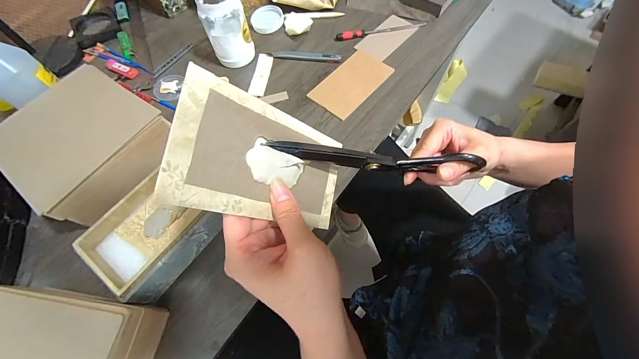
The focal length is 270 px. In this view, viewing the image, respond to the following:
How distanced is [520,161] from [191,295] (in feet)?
1.50

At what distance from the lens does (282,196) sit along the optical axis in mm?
216

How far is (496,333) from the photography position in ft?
0.66

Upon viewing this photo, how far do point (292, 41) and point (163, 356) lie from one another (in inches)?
23.31

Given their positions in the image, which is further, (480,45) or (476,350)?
(480,45)

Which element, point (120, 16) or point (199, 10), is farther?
point (120, 16)

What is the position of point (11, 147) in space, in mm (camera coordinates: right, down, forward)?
(-421, -44, 371)

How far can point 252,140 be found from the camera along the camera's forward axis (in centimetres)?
20.5

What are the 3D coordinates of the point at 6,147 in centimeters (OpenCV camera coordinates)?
(-42.5, -4.4, 36.9)

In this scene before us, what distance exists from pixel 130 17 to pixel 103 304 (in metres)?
0.63

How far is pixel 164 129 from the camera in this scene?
41.6 centimetres

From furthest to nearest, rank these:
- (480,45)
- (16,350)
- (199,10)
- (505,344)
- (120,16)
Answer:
(480,45) > (120,16) > (199,10) > (16,350) > (505,344)

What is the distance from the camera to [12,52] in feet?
1.31

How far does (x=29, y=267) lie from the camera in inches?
15.33

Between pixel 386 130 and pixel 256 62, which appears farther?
pixel 256 62

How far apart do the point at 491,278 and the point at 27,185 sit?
54.9 centimetres

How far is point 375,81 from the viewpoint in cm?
52.0

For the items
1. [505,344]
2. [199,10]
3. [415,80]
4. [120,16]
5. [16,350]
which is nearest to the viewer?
[505,344]

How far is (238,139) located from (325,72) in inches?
15.58

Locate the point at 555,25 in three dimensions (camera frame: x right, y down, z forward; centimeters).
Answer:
(140.0, -91.5, 160.8)

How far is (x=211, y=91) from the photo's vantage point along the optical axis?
0.18 m

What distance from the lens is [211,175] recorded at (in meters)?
0.18

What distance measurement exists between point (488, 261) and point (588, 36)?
207.4 centimetres
